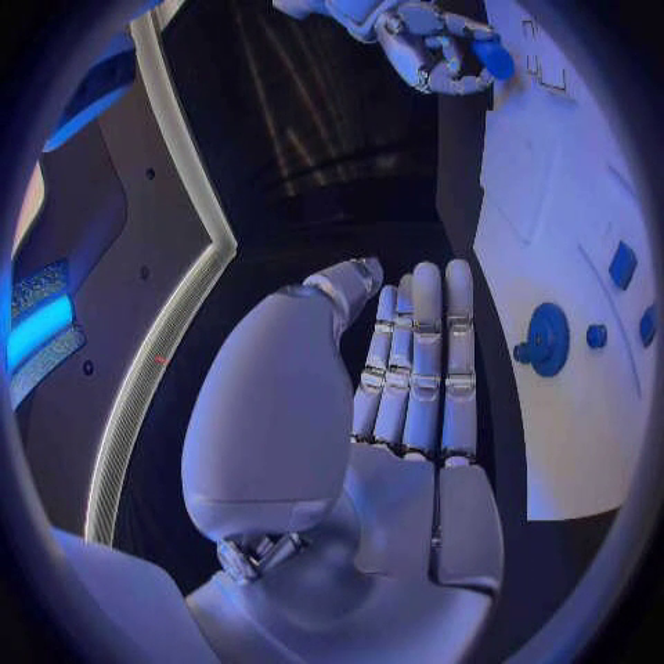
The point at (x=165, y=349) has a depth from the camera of 1.080 m.
